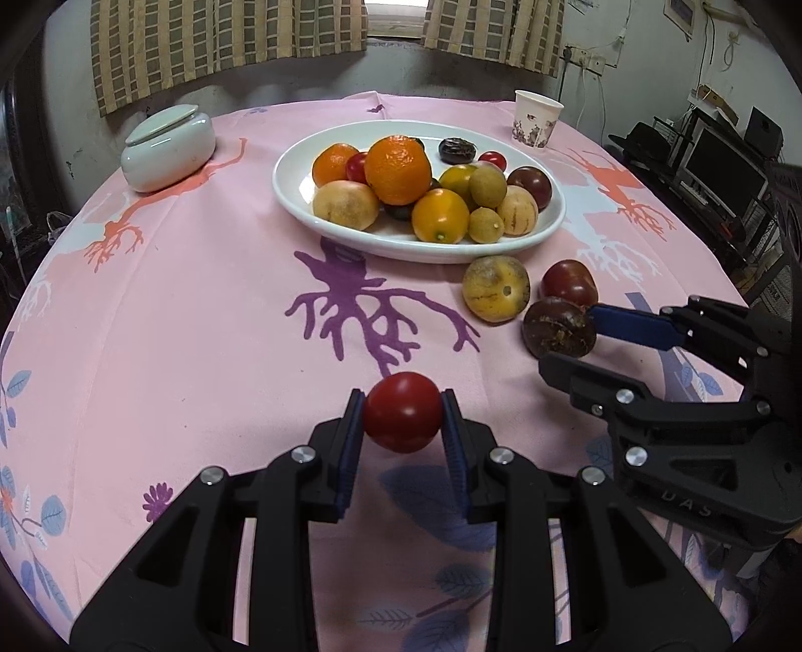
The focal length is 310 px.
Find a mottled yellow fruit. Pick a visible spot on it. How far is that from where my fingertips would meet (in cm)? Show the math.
Where the fingertips would meet: at (400, 398), depth ≈ 13.1 cm
Mottled yellow fruit: at (496, 288), depth ≈ 16.2 cm
Forward = object depth - fingertip depth = 16.2 - 13.1 = 3.1 cm
Right of the fingertips ≈ 5.2 cm
Down from the fingertips ≈ -5.1 cm
Straight-line distance = √(forward² + right² + down²) = √(3.1² + 5.2² + (-5.1)²) = 7.9 cm
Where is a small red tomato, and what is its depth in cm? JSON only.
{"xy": [402, 413], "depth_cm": 10.4}
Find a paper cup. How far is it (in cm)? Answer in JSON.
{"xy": [536, 112], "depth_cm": 31.6}
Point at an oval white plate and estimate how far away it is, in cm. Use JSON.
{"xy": [399, 248], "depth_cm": 16.5}
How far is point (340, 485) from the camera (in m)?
0.071
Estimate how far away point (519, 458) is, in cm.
7.5
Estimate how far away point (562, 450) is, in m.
0.133
